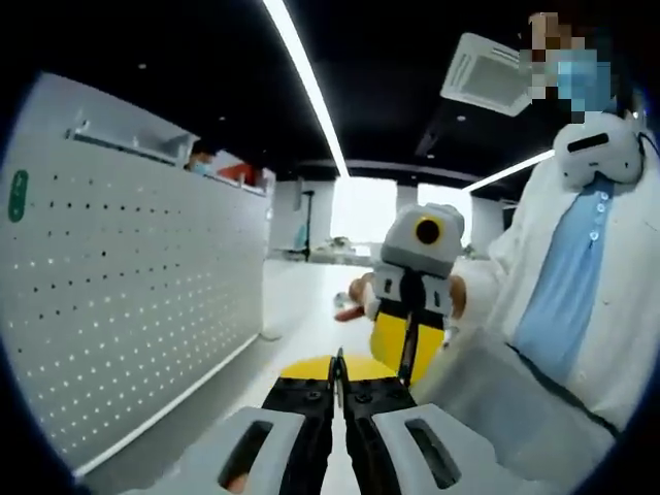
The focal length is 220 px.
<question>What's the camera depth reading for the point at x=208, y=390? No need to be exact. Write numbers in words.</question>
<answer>twenty-nine centimetres</answer>
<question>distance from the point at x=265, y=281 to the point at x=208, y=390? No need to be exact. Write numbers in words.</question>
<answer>eighty-nine centimetres</answer>
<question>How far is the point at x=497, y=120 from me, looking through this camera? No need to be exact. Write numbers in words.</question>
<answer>two hundred four centimetres</answer>
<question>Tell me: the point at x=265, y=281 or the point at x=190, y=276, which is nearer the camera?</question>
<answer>the point at x=190, y=276</answer>
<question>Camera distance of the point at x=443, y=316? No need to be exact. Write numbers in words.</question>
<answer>fifteen centimetres</answer>
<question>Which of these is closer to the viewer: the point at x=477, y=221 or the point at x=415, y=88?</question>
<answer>the point at x=415, y=88</answer>
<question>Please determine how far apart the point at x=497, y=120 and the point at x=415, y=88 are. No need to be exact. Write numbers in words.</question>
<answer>one hundred thirty-five centimetres</answer>
